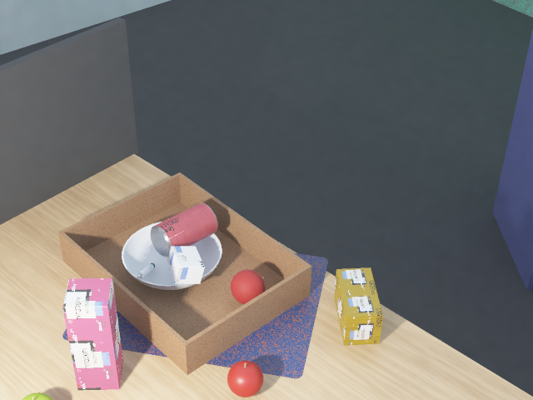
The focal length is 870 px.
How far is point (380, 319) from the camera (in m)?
1.53
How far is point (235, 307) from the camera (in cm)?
163.3
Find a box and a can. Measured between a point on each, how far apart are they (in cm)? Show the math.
Box: pixel (358, 307), depth ≈ 153.9 cm
Can: pixel (184, 228), depth ≈ 165.2 cm
Difference across the image ≈ 34.7 cm
Depth difference = 165.2 - 153.9 = 11.3 cm
Distance = sqrt(difference across the image^2 + depth difference^2) = sqrt(34.7^2 + 11.3^2) = 36.5 cm
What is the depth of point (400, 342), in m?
1.57
